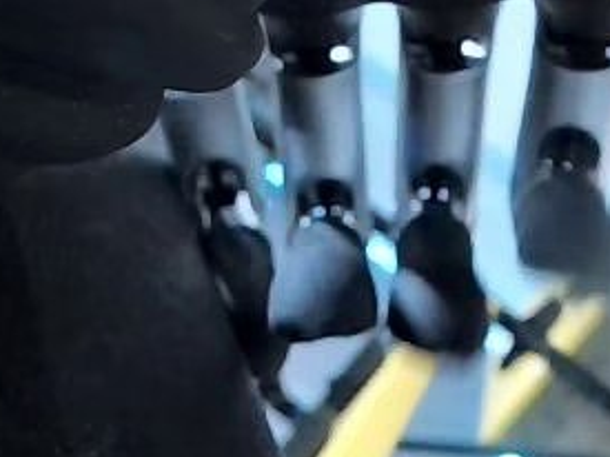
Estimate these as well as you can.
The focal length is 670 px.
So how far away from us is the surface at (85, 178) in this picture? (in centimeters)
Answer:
Around 10.9 centimeters.
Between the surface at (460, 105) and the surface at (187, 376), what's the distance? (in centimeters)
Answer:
approx 6.6 centimeters
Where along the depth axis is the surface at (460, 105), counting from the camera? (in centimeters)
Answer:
Looks like 11.9 centimeters.
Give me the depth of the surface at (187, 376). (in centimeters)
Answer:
I'd say 10.0 centimeters.
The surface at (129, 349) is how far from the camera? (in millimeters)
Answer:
The camera is 97 millimeters from the surface at (129, 349).
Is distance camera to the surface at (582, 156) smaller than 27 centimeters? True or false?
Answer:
True.
